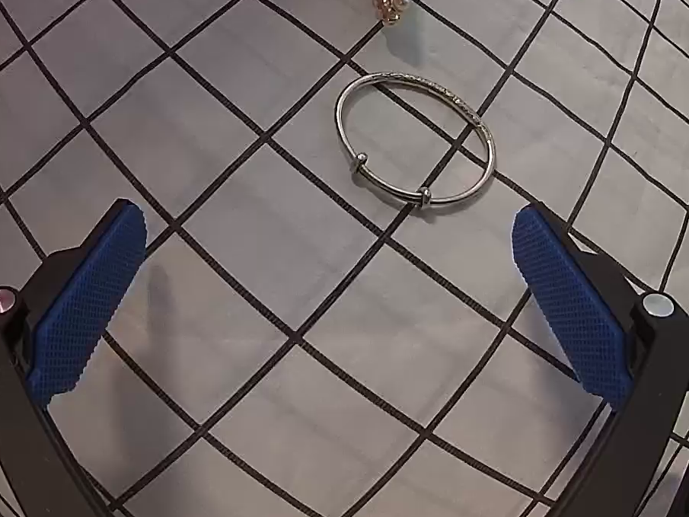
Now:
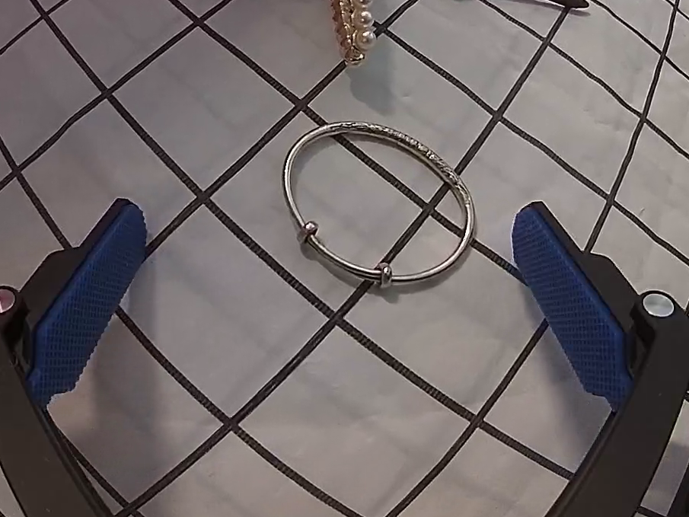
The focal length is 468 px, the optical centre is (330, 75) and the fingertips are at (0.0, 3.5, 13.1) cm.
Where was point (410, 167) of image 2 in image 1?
[440, 110]
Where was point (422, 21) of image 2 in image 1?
out of view
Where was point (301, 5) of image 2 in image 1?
out of view
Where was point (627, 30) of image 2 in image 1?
[620, 2]
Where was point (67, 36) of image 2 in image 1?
[126, 3]
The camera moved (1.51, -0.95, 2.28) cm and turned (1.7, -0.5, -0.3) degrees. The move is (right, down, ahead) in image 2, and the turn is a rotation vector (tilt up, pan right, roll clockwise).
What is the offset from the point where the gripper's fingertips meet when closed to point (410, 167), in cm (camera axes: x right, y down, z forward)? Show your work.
Same point in image 1: (440, 110)
Lens distortion: small
Corrected for the turn = (440, 110) rotated by (-1.7, 0.5, 0.3) degrees = (444, 125)
Parallax in y = 125 - 167 = -42 px
Pixels from centre = 125 - 75 = 50 px
Depth = (focal length · move down - pixels from centre · move ahead) / parallax = (468 · (-0.95) - 50 · 2.28) / (-42) = (-444.6 - 114) / (-42) = -558.6 / (-42) = 13.3 cm
Right of the camera = (x - centre x) · depth / focal length = (410 - 330) · 13.3 / 468 = 2.3 cm
Down from the camera = (y - centre y) · depth / focal length = (167 - 75) · 13.3 / 468 = 2.6 cm
From the fingertips = (right, down, depth) - fingertips = (2.3, 2.6, 13.3) - (0.0, 3.5, 13.1) = (2.3, -0.9, 0.2) cm
Would closing now pinch that exact spot? maybe
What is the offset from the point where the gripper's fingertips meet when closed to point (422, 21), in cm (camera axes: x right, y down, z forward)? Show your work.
Same point in image 1: out of view, so can't triangulate
Depth ≈ 15.7 cm
Right of the camera = (x - centre x) · depth / focal length = (422 - 330) · 15.7 / 468 = 3.1 cm
Down from the camera = (y - centre y) · depth / focal length = (21 - 75) · 15.7 / 468 = -1.8 cm
From the fingertips = (right, down, depth) - fingertips = (3.1, -1.8, 15.7) - (0.0, 3.5, 13.1) = (3.1, -5.3, 2.6) cm
Would closing now pinch that exact spot? no
